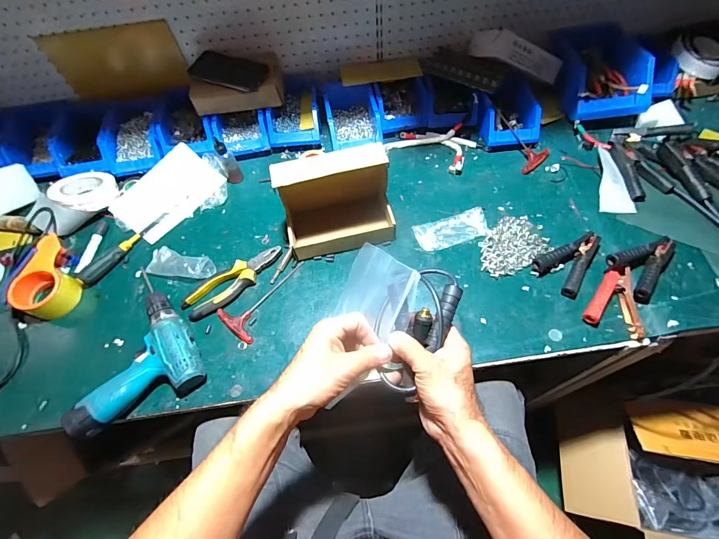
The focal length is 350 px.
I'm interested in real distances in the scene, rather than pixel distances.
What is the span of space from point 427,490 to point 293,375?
31.2 centimetres

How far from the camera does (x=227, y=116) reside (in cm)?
84.3

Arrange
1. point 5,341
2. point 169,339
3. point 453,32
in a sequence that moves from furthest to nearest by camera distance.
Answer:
point 453,32 > point 5,341 > point 169,339

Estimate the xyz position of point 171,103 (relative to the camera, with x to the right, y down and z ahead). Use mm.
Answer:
(-440, -389, 831)

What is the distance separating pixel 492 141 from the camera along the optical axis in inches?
30.33

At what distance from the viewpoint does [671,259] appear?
0.615m

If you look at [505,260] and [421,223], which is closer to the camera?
[505,260]

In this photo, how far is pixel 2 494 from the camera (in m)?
1.060

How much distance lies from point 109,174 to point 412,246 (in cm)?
69.2

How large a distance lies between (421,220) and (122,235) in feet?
2.020

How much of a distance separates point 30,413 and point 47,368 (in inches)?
3.14

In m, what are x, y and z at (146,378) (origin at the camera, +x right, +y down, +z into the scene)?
(-0.334, 0.172, 0.558)

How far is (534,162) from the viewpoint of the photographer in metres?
0.752

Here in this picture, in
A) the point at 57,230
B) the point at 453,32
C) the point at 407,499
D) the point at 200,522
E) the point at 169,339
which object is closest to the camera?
the point at 200,522

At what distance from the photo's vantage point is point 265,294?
0.658 metres

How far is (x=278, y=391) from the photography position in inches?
13.89

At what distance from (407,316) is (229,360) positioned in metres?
0.346

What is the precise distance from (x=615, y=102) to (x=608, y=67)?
10.2 cm

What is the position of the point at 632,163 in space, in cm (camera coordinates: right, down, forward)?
(55.0, -21.3, 69.6)

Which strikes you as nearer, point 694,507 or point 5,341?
point 5,341

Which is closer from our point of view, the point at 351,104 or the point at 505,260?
the point at 505,260

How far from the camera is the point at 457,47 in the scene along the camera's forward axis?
831mm

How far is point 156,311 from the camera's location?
593 mm
